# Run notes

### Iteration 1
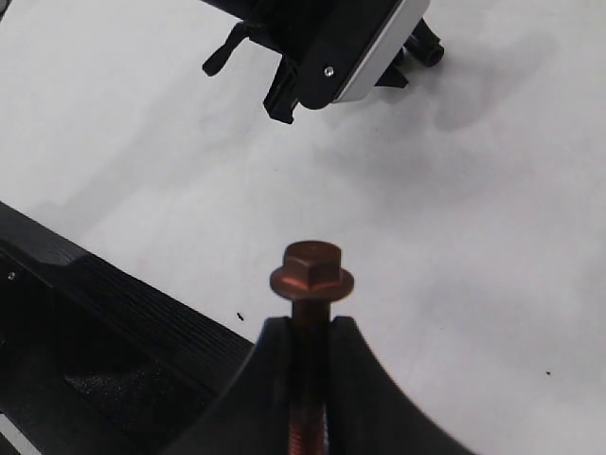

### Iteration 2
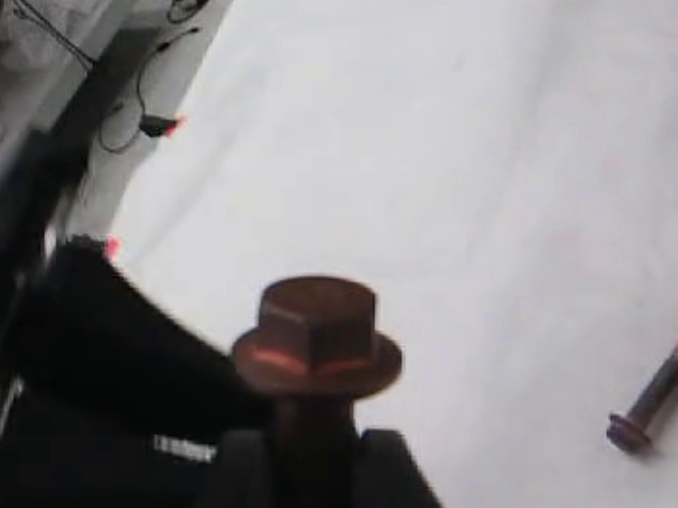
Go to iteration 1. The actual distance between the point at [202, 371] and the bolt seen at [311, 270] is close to 0.31 m.
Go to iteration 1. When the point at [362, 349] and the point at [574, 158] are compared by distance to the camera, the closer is the point at [362, 349].
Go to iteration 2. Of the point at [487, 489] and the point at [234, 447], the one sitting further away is the point at [487, 489].
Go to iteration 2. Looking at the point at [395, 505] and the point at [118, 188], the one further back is the point at [118, 188].
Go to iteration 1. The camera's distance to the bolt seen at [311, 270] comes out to 0.10 m.
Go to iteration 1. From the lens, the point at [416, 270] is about 0.33 m away.
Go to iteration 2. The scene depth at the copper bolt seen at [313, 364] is 0.10 m.
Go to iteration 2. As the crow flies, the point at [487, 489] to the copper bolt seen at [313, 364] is 0.39 m.
